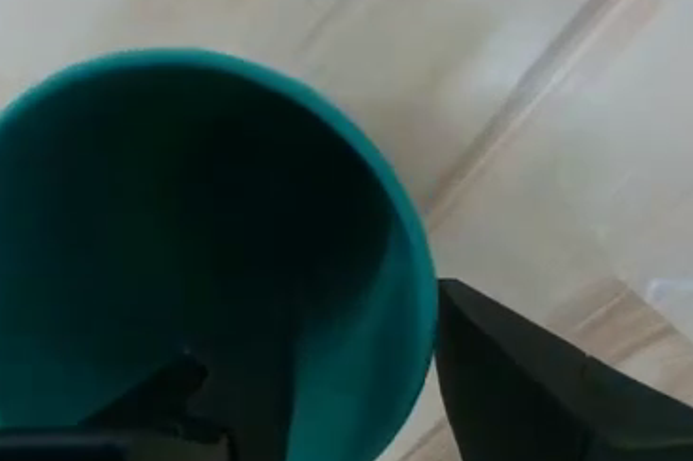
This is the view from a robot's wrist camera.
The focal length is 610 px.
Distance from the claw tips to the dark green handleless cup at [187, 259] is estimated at 72 mm.
